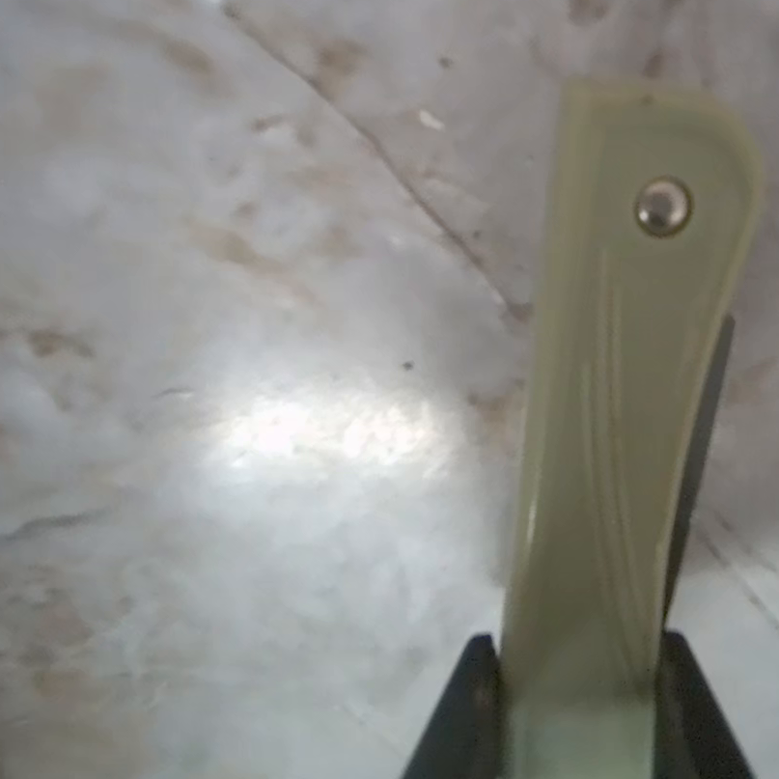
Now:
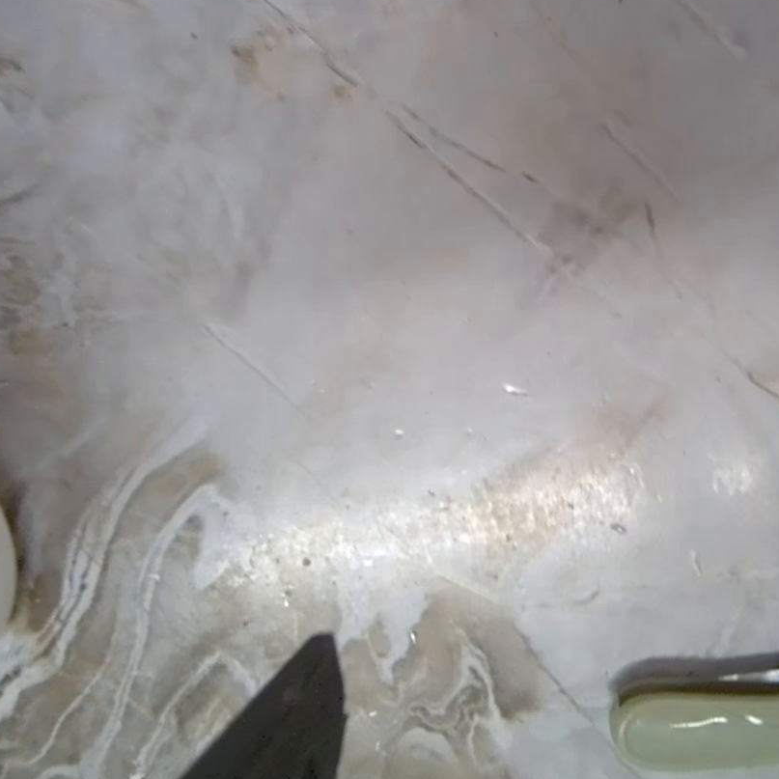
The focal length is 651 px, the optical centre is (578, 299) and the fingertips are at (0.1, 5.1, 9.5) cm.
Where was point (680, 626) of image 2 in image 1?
out of view
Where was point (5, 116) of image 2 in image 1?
[55, 414]
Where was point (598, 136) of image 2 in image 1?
out of view
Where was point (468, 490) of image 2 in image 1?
out of view
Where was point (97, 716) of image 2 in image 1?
out of view
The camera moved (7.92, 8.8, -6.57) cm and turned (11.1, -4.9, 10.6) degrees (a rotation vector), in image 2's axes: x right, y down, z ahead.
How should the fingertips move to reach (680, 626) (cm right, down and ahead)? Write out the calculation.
In image 1: out of view, so can't triangulate
Depth by eye ~ 18.4 cm
Right of the camera ~ 2.9 cm
Down from the camera ~ 8.6 cm
From the fingertips = (right, down, depth) - fingertips = (2.9, 8.6, 18.4) - (0.1, 5.1, 9.5) = (2.8, 3.5, 8.9) cm
Between the fingers? no
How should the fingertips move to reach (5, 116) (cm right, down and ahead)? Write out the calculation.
In image 1: (55, 414)
Lens distortion: small
Without the rotation = (55, 414) rotated by (-11.1, 4.9, -10.6) degrees = (151, 630)
Parallax in y = 630 - 116 = 514 px
Pixels from centre = 630 - 299 = 331 px
Depth = (focal length * move down - pixels from centre * move ahead) / parallax = (651 * 8.8 - 331 * (-6.57)) / 514 = (5728.8 - (-2174.67)) / 514 = 7903.47 / 514 = 15.4 cm
Right of the camera ~ -13.6 cm
Down from the camera ~ -4.0 cm
From the fingertips = (right, down, depth) - fingertips = (-13.6, -4.0, 15.4) - (0.1, 5.1, 9.5) = (-13.7, -9.1, 5.9) cm
Between the fingers? no
